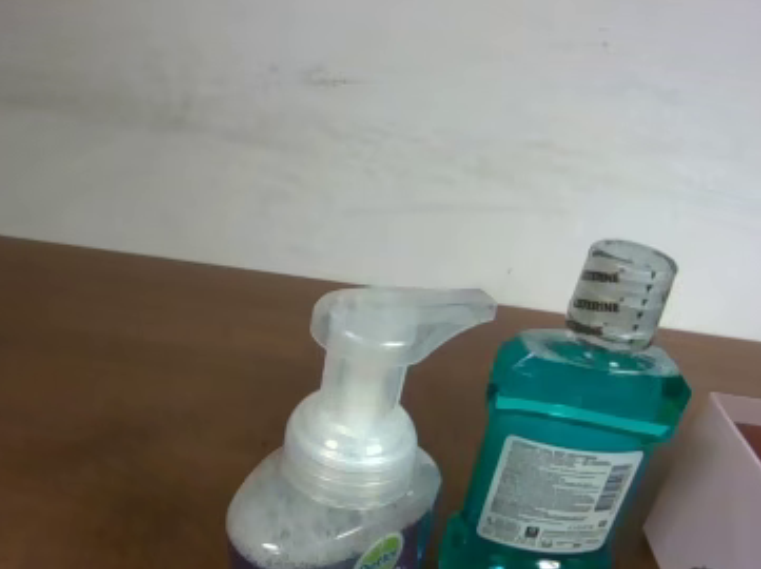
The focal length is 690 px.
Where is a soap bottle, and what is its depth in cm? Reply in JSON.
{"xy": [334, 502], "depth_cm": 20.5}
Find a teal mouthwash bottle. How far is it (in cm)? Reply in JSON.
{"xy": [587, 395], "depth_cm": 25.7}
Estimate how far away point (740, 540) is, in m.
0.293
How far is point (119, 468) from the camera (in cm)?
37.1
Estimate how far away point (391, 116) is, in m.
0.549
